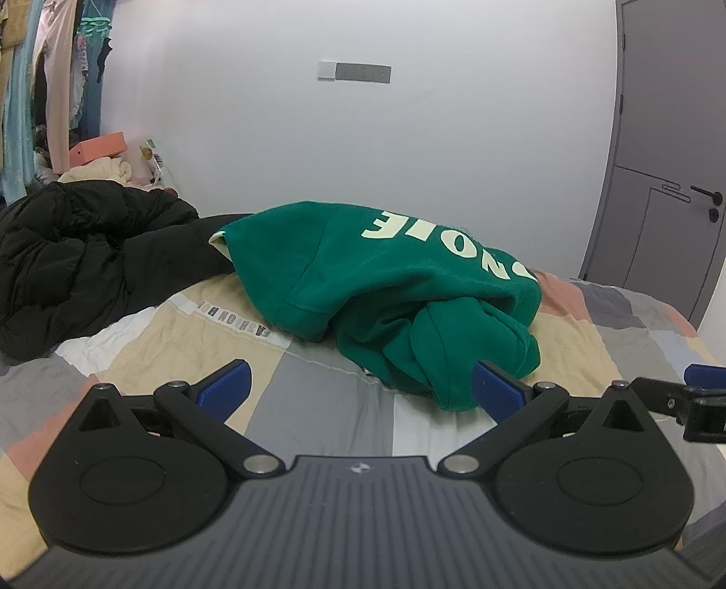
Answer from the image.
Out of pixel (x=233, y=452) and pixel (x=469, y=118), which one is the farther away?
=> Pixel (x=469, y=118).
Find the depth of pixel (x=396, y=126). Answer in feet.
=> 5.0 feet.
Can you tell how far pixel (x=222, y=49) is from the camera? Answer in feet.
=> 4.5 feet.
Pixel (x=469, y=118) is how far from pixel (x=396, y=126)? Answer in feet.
=> 1.2 feet.
Is the separation between pixel (x=383, y=178) and the camera under 4.2 feet?
=> No.
what is distance of pixel (x=601, y=263) to the camera
Answer in feet.
=> 5.0 feet.
